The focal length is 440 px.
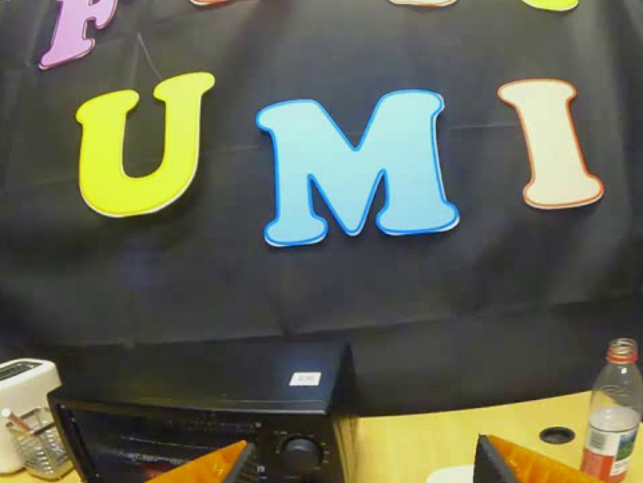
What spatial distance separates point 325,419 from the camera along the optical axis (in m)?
0.34

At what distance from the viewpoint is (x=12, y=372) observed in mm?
539

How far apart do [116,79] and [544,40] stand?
875mm

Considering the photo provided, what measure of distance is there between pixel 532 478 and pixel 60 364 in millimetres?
954

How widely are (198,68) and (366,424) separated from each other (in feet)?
2.63

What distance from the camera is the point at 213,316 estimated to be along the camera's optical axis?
2.366ft

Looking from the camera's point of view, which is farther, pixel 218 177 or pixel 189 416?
pixel 218 177

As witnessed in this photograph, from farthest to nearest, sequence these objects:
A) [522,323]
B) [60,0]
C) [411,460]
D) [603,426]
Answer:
[60,0] > [522,323] > [411,460] > [603,426]

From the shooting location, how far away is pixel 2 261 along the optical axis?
0.80m

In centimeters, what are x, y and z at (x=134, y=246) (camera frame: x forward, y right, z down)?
(75.7, -35.4, 0.7)

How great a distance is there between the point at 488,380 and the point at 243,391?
441mm

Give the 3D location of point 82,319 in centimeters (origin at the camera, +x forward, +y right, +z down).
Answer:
(77.0, -49.5, 17.0)

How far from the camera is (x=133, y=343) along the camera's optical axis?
0.75m

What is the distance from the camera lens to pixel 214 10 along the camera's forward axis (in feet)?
2.54

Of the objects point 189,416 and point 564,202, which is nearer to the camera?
point 189,416

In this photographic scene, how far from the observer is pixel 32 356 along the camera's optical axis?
2.559ft

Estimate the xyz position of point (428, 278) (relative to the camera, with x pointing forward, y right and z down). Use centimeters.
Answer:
(66.7, 17.1, 6.7)

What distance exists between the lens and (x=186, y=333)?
28.65 inches

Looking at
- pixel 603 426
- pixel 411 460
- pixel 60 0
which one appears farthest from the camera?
pixel 60 0

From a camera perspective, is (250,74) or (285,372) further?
(250,74)

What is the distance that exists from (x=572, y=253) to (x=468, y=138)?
0.28m

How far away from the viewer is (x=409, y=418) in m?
0.64

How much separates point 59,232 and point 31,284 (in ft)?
0.51
